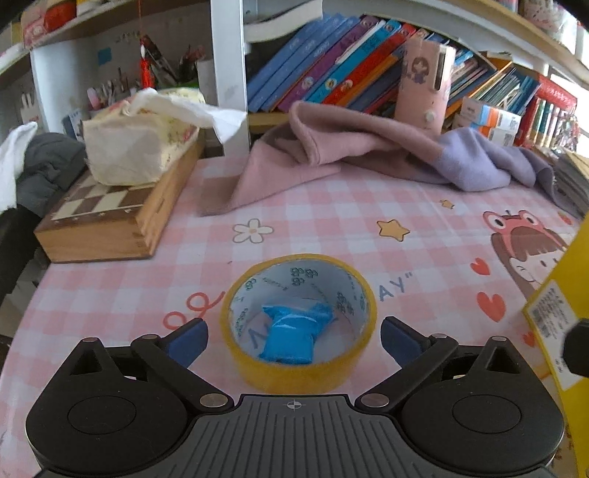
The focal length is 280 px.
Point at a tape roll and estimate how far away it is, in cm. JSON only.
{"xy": [317, 278], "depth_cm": 18.3}
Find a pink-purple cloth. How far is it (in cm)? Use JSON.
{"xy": [303, 150], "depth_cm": 29.8}
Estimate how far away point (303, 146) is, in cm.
29.1
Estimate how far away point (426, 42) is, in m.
0.283
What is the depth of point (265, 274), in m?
0.175
